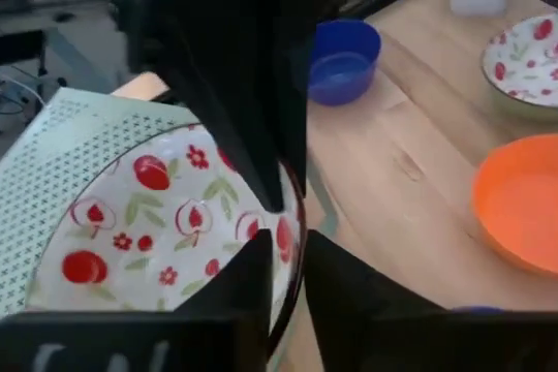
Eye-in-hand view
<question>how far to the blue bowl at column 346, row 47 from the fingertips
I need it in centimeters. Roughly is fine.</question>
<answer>42 cm</answer>
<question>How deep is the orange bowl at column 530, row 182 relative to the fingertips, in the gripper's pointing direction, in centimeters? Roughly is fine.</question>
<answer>19 cm</answer>
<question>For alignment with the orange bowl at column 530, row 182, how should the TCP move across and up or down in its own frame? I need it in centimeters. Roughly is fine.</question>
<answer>23 cm to the right and 4 cm down</answer>
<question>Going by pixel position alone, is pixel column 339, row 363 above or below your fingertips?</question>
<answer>below</answer>
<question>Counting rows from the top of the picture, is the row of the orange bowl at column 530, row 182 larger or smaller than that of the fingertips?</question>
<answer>smaller</answer>
